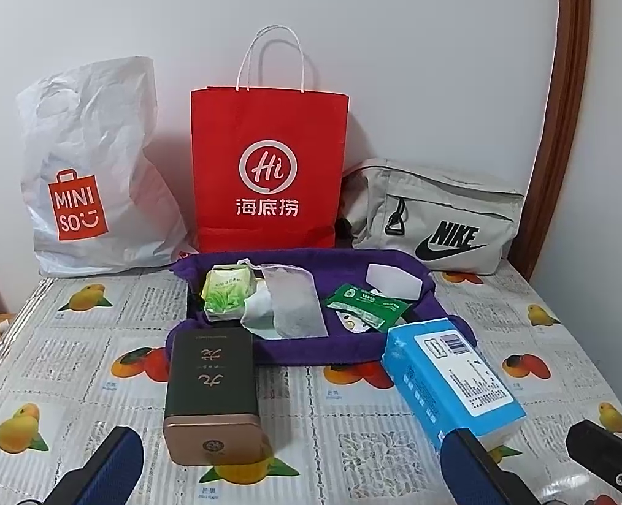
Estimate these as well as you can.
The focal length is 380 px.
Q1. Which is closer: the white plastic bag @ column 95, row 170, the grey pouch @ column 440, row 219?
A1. white plastic bag

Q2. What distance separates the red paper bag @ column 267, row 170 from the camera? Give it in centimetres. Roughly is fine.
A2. 56

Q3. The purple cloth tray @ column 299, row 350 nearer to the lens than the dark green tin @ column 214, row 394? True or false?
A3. false

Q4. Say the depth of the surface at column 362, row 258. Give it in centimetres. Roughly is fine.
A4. 61

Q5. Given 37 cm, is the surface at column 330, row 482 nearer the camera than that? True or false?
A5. true

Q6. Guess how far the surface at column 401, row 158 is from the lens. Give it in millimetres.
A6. 713

